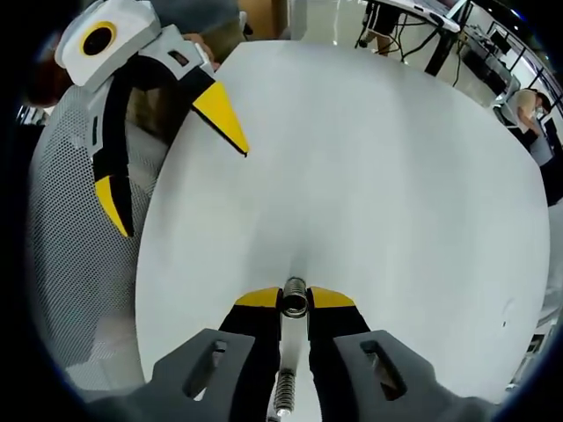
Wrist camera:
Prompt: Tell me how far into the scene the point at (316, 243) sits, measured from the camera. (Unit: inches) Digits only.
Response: 6.2

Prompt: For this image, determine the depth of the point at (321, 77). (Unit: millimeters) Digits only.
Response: 215

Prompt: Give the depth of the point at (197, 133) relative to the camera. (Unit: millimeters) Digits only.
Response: 195

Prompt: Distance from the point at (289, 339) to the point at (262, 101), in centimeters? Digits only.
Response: 25.9

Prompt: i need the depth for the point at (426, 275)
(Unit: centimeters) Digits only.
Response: 14.2

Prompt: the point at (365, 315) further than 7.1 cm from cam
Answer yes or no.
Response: yes

